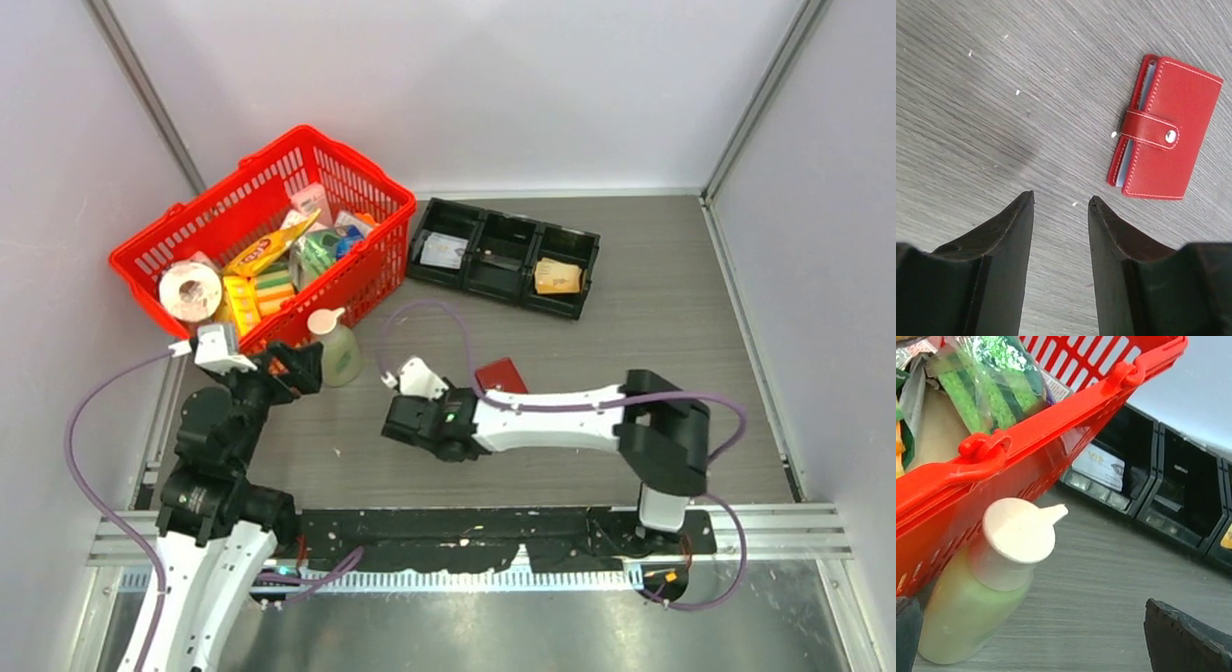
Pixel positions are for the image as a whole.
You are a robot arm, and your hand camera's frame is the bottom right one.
How far is the pale green soap bottle at pixel (981, 588) in front of your fingers, counting only the direction they point? Around 67 millimetres.
Checking alignment with the pale green soap bottle at pixel (981, 588): does the arm go left or right? Left.
